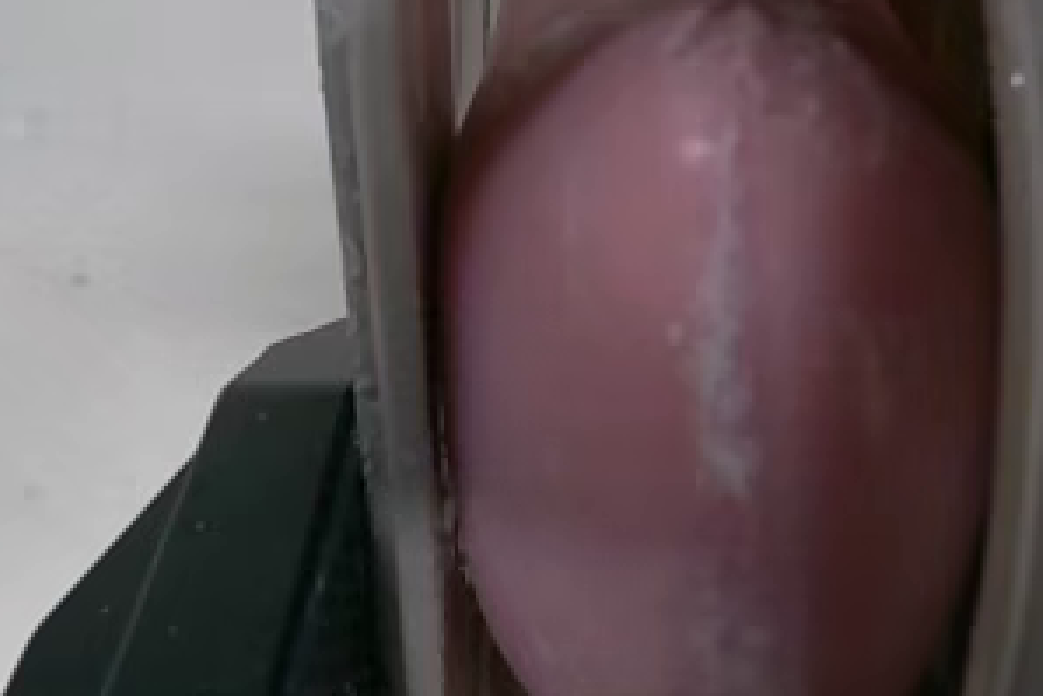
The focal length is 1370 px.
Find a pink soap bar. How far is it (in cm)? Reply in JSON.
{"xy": [719, 232], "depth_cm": 5.4}
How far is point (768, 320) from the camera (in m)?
0.054
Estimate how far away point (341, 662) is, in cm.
6.3
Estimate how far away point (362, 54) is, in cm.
6.1
